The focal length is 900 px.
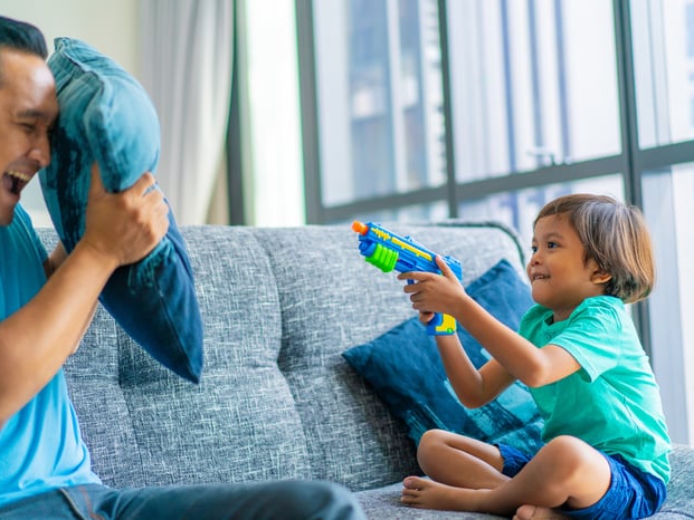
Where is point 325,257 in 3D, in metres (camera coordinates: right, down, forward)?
(-0.05, -0.01, 1.94)

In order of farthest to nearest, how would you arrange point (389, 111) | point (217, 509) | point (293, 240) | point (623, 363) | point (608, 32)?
point (389, 111)
point (608, 32)
point (293, 240)
point (623, 363)
point (217, 509)

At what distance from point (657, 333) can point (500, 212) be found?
0.89 m

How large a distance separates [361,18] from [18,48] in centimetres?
340

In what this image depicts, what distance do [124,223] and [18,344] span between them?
0.19 metres

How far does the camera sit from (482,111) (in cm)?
363

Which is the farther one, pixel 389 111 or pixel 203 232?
pixel 389 111

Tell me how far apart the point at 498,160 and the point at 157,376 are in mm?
2267

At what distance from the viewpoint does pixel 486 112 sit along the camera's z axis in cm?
362

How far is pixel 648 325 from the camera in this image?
2.80 metres

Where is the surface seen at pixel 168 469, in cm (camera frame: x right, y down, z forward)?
(-31, 37, 158)

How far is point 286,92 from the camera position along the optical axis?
14.8 feet

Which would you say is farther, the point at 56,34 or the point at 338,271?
the point at 56,34

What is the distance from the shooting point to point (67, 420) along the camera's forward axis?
1.15 m

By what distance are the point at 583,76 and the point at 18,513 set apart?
8.91 feet

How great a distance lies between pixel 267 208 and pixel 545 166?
1.72 metres

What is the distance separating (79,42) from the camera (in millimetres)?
1209

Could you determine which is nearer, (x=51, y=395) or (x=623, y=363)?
(x=51, y=395)

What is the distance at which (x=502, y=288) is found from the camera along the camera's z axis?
2026 mm

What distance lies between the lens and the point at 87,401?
5.06 feet

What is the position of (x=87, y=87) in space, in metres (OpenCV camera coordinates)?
(-0.31, -0.20, 1.07)

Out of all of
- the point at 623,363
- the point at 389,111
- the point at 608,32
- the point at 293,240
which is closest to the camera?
the point at 623,363

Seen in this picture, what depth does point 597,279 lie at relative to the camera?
1.69 m
